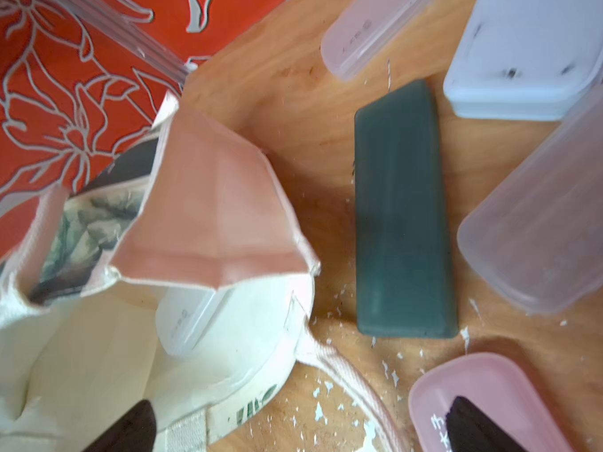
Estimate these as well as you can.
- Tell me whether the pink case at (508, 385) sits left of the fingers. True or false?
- false
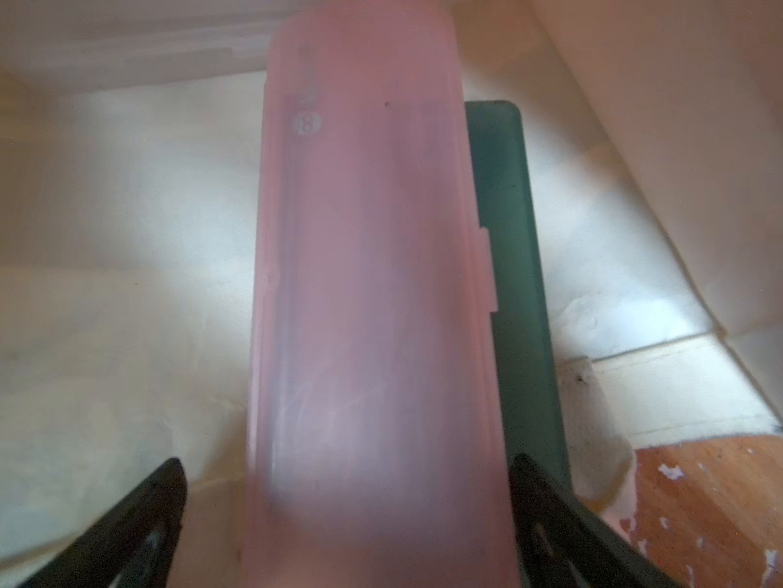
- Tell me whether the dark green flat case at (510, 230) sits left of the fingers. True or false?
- false
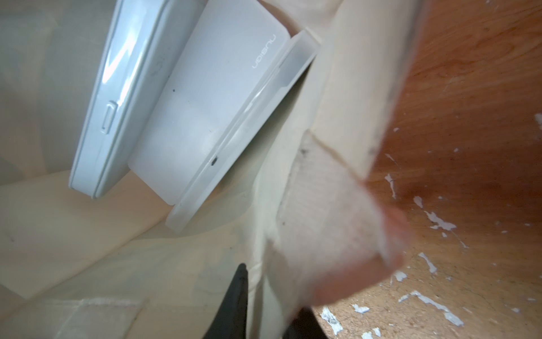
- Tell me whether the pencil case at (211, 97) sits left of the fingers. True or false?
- true
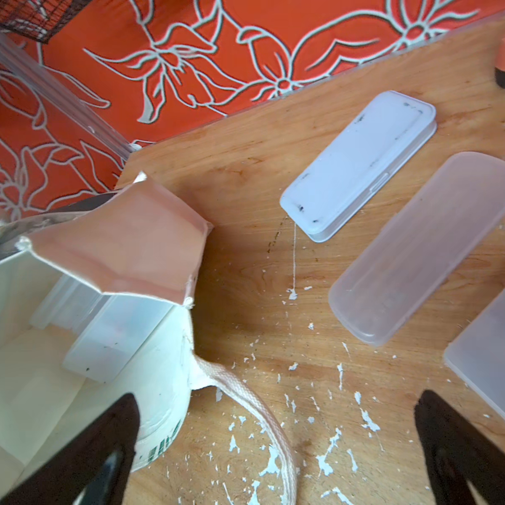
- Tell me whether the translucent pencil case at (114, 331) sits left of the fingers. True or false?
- true
